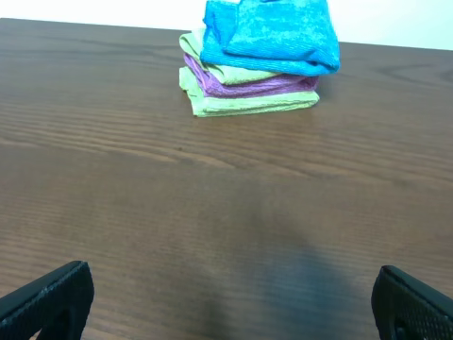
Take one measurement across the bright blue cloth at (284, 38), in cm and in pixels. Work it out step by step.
Actual size ≈ 14.4 cm
Opposite edges: (204, 38), (336, 38)
Size in pixels = 336 − 204 = 132 px
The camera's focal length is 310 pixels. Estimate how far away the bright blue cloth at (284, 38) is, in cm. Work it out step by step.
Distance = focal length × actual size / size in pixels = 310 × 14.4 / 132 = 33.8 cm
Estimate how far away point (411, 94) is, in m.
0.425
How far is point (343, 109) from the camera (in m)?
0.397
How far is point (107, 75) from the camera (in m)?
0.447
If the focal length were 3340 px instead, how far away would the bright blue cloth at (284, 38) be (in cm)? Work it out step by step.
Distance = focal length × actual size / size in pixels = 3340 × 14.4 / 132 = 364.4 cm
